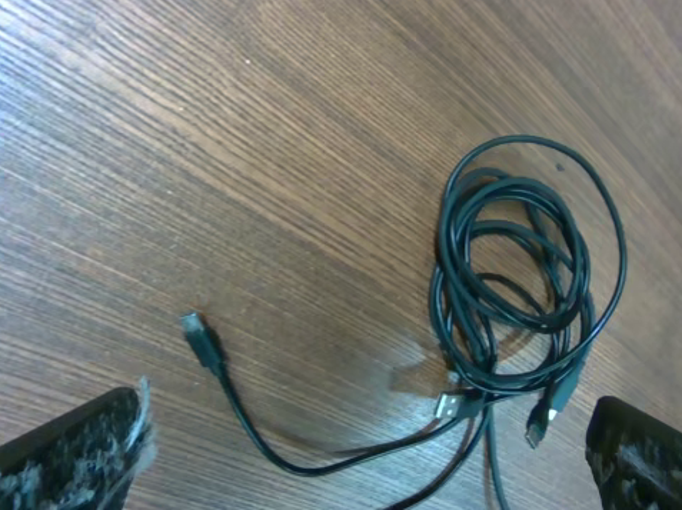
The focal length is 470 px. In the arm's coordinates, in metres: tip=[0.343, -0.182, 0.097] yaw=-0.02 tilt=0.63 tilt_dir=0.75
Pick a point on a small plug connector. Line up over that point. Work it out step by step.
Small plug connector: pixel (200, 333)
Spot straight below the gripper: (245, 327)
Offset right in the picture ≈ -0.018 m
Offset up in the picture ≈ -0.001 m
Picture right, in the arm's axes = (cos(yaw), sin(yaw)) = (cos(-0.02), sin(-0.02)) = (1.000, -0.020)
Picture up, in the arm's axes = (-sin(yaw), cos(yaw)) = (0.020, 1.000)
Move = offset right × picture right + offset up × picture up = -0.018 × (1.000, -0.020) + (-0.001) × (0.020, 1.000) = (-0.018, -0.001) m
Target = tip + move = (0.343, -0.182) + (-0.018, -0.001) = (0.325, -0.183) m
Distance to move = √((-0.018)² + (-0.001)²) = 0.018 m
Lined up to begin with (within 0.02 m)? 0.018 < 0.02, so yes
